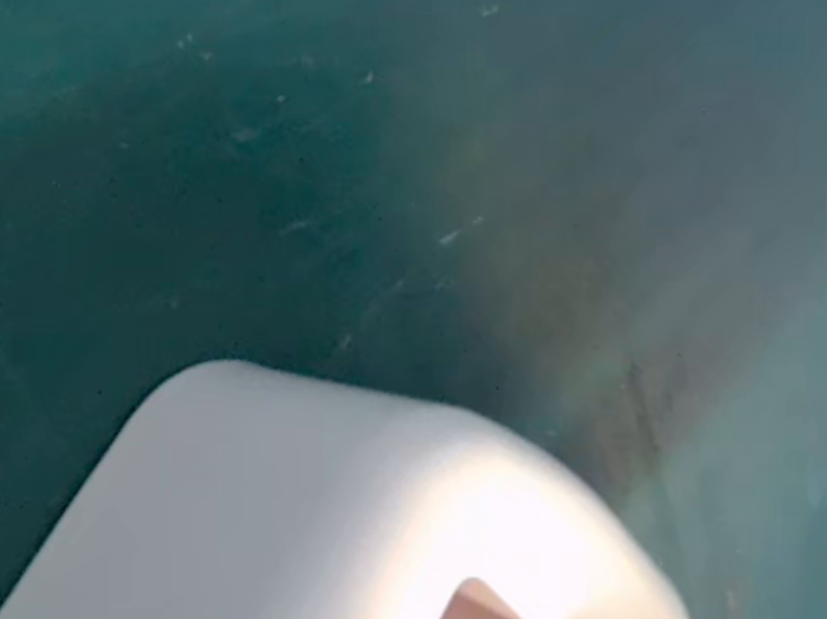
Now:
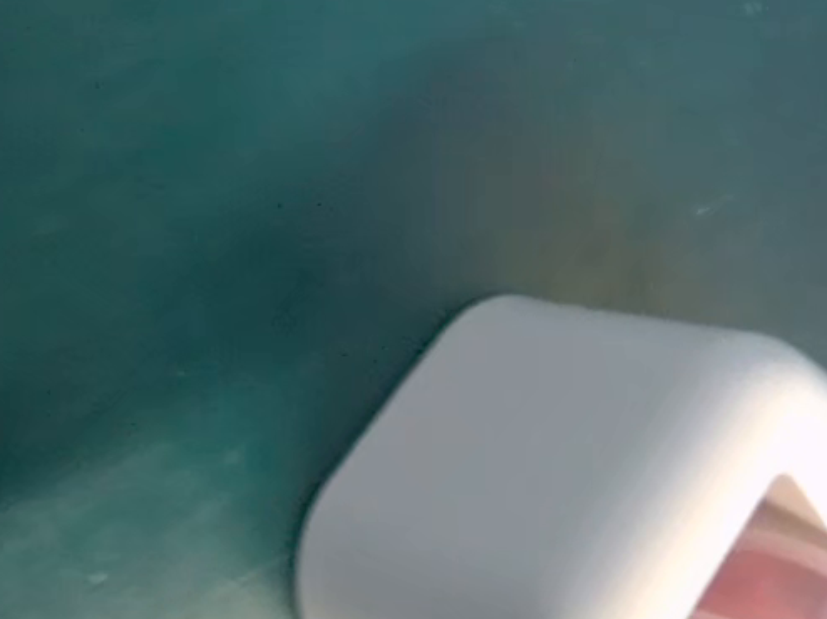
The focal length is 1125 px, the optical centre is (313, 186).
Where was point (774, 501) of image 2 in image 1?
[471, 606]
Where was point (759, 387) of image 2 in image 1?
[440, 476]
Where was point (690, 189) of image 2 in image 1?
[433, 215]
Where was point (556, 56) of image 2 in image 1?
[260, 84]
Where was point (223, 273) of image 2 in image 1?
out of view
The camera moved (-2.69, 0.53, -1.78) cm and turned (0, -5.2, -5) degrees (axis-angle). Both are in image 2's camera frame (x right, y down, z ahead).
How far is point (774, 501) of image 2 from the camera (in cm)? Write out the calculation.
Same point in image 1: (471, 606)
Lens distortion: small, but non-square pixels can throw off triangulation
Depth by eye ≈ 11.7 cm
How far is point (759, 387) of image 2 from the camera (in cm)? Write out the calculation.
Same point in image 1: (440, 476)
Lens distortion: small, but non-square pixels can throw off triangulation
Depth by eye ≈ 11.3 cm
